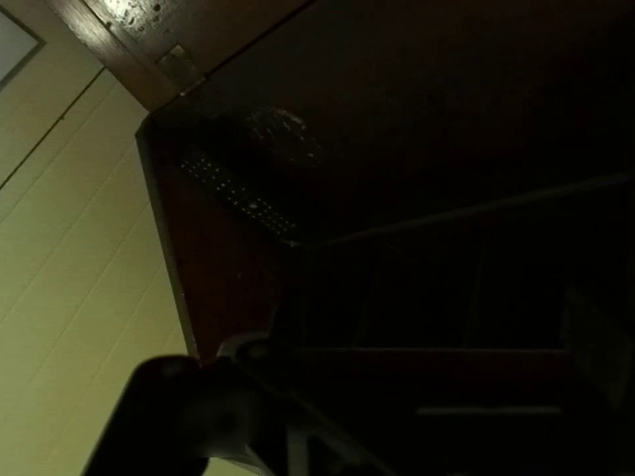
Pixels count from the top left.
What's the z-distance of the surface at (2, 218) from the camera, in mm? about 749 millimetres
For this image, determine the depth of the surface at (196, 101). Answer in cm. about 45.3 centimetres
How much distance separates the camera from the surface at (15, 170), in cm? about 76.8 centimetres
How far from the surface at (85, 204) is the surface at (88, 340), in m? about 0.221 metres
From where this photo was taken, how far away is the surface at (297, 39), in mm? about 355 millimetres
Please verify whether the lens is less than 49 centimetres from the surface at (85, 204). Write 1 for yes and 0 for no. 0
